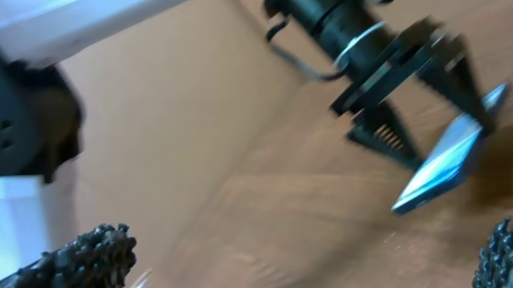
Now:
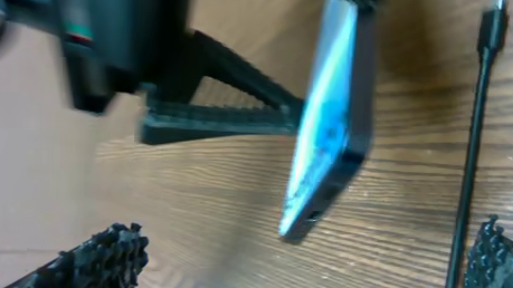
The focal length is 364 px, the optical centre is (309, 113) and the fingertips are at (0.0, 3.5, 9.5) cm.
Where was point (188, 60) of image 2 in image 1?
[377, 114]
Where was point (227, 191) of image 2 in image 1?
[340, 218]
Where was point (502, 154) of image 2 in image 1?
out of view
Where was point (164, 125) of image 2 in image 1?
[364, 137]
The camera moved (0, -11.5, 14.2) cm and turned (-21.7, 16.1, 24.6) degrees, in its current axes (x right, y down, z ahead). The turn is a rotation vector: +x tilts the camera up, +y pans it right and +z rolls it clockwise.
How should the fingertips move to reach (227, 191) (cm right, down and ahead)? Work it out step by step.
Same point in image 1: (340, 218)
Lens distortion: small
Corrected for the turn = (340, 218) rotated by (21.7, -16.1, -24.6) degrees = (250, 81)
Shift in y = 81 - 191 = -110 px
Pixels from centre = 81 - 113 = -32 px
Depth = (focal length * move down - pixels from centre * move ahead) / shift = (364 * (-11.5) - (-32) * 14.2) / (-110) = (-4186 - (-454.4)) / (-110) = -3731.6 / (-110) = 33.9 cm
Right of the camera = (x - centre x) * depth / focal length = (227 - 309) * 33.9 / 364 = -7.6 cm
Down from the camera = (y - centre y) * depth / focal length = (191 - 113) * 33.9 / 364 = 7.3 cm
Offset = (right, down, depth) - fingertips = (-7.6, 7.3, 33.9) - (0.0, 3.5, 9.5) = (-7.6, 3.8, 24.4) cm
Would the fingertips close on that exact spot? no
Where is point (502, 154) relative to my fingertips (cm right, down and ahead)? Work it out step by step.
Same point in image 1: out of view, so can't triangulate
Estimated depth: about 16.7 cm
Right of the camera = (x - centre x) * depth / focal length = (502 - 309) * 16.7 / 364 = 8.9 cm
Down from the camera = (y - centre y) * depth / focal length = (154 - 113) * 16.7 / 364 = 1.9 cm
Offset = (right, down, depth) - fingertips = (8.9, 1.9, 16.7) - (0.0, 3.5, 9.5) = (8.9, -1.6, 7.2) cm
Would the fingertips close on that exact spot? no
